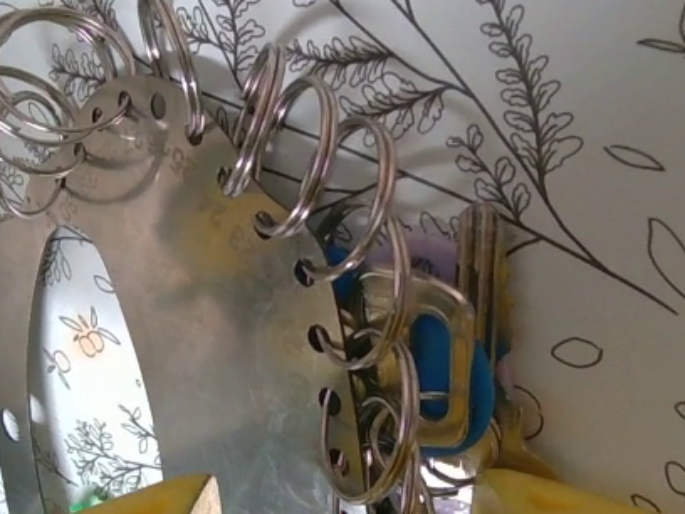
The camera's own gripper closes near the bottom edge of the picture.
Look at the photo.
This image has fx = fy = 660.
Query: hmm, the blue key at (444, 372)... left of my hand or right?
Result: Right
